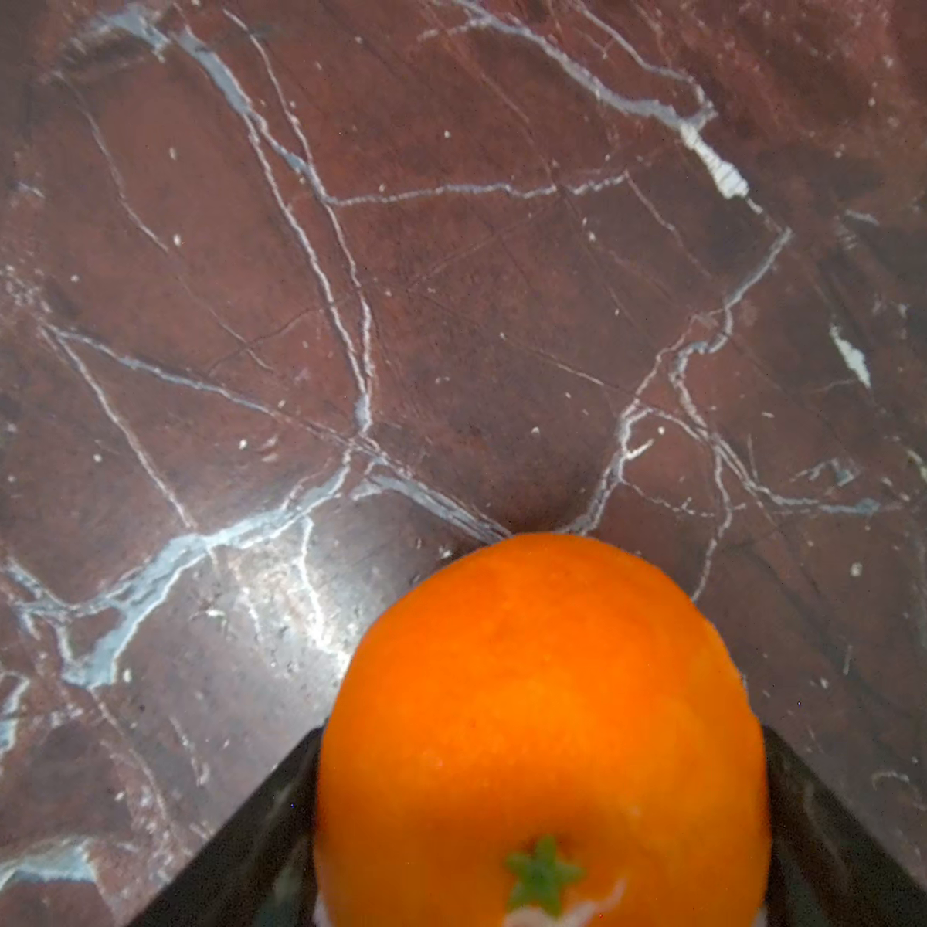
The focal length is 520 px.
Tell me the end-effector-frame translation to the orange. [inches] Reply in plain English. -> Reaching the orange means the fingers travel 0.0 inches right, 1.1 inches up and 0.6 inches back.
